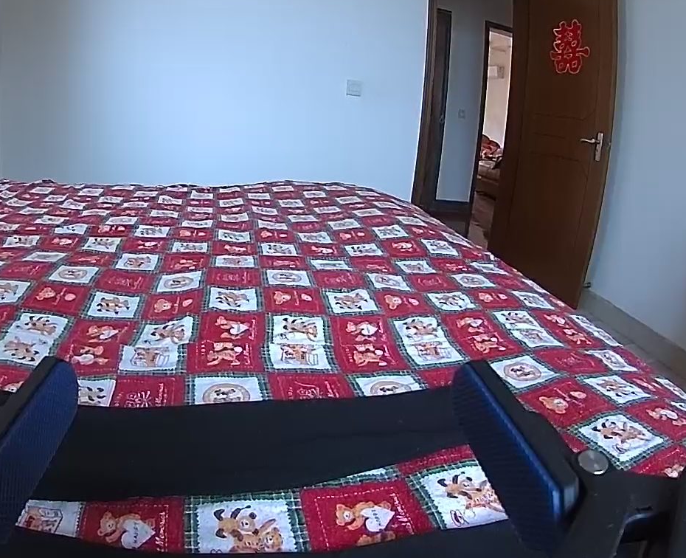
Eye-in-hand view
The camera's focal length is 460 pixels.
Going straight from the open door @ (560, 136) to the pants @ (229, 438) covers 2.7 m.
